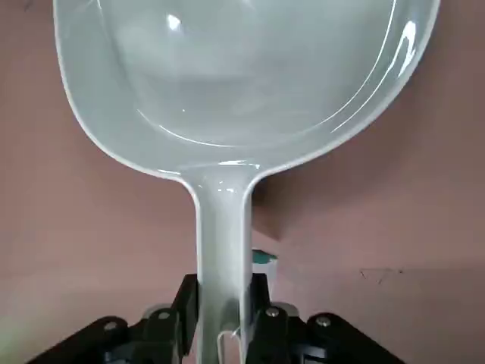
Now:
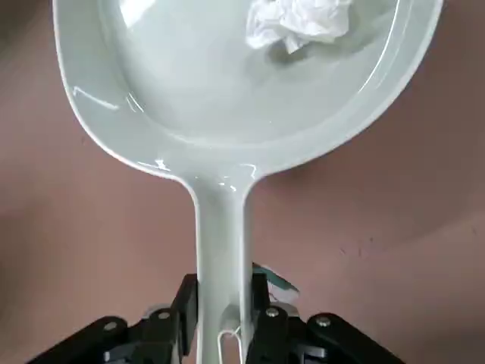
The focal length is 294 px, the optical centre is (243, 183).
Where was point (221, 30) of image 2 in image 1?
out of view
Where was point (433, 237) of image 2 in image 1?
[471, 293]
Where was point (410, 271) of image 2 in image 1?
[427, 319]
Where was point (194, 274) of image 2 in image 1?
on the gripper
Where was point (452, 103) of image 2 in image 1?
out of view
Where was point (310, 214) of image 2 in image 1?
[340, 225]
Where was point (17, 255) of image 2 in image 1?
out of view
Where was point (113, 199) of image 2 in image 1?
[66, 117]
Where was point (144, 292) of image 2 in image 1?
[89, 248]
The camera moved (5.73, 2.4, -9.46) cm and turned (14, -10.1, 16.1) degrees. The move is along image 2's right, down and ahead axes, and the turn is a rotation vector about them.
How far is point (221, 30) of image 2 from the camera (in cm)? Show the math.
In image 1: out of view, so can't triangulate
Depth ≈ 20.3 cm
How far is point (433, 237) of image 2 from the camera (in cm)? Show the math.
In image 1: (471, 293)
Lens distortion: small
With the camera's turn undone = (471, 293) rotated by (-14, 10.1, -16.1) degrees = (648, 314)
Shift in x = 648 − 433 = 215 px
Pixels from centre = 648 − 243 = 405 px
Depth = (focal length × move right − pixels from centre × move ahead) ÷ shift = (294 × 5.73 − 405 × (-9.46)) ÷ 215 = (1684.62 − (-3831.3)) ÷ 215 = 5515.92 ÷ 215 = 25.7 cm
